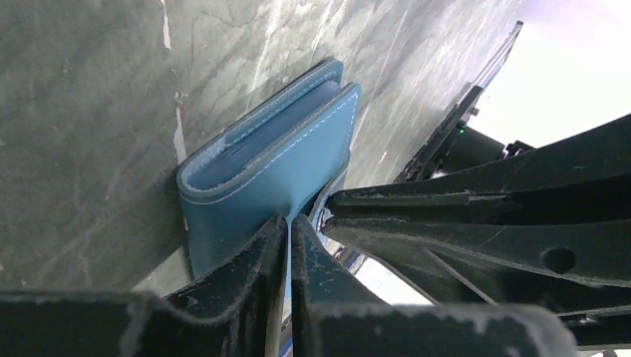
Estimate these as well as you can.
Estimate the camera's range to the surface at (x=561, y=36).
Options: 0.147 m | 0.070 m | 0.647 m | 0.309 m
0.647 m

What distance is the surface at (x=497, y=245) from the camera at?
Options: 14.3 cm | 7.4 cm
14.3 cm

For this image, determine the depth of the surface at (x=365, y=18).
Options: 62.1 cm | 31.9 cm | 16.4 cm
16.4 cm

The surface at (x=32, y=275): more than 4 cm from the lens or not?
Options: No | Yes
Yes

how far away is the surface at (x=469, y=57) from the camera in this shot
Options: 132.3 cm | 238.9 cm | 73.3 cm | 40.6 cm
40.6 cm

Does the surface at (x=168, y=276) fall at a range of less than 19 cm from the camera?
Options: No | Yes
Yes

